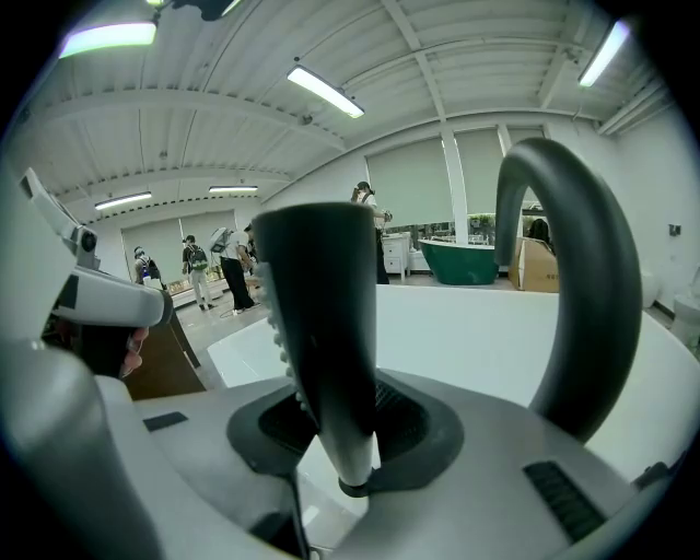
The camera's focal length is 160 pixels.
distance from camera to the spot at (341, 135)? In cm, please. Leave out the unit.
237.1
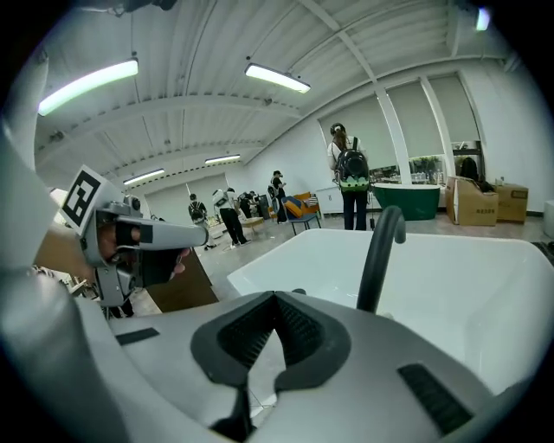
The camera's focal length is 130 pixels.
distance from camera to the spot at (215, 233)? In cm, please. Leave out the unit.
437.2
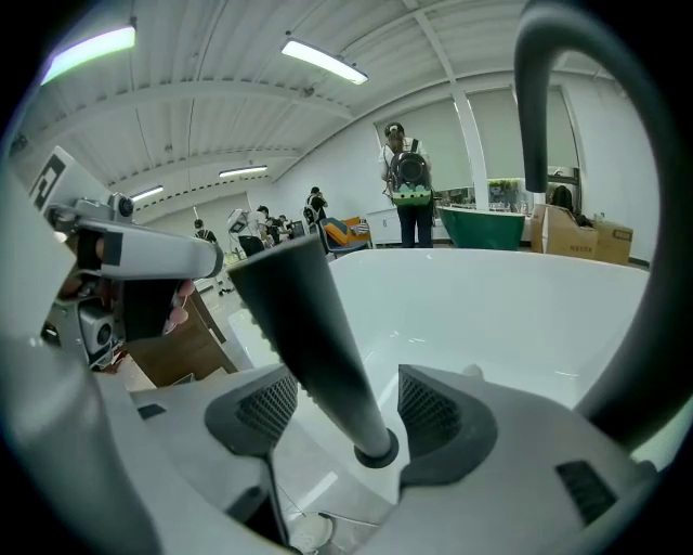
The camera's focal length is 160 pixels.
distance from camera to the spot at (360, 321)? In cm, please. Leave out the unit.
78.8
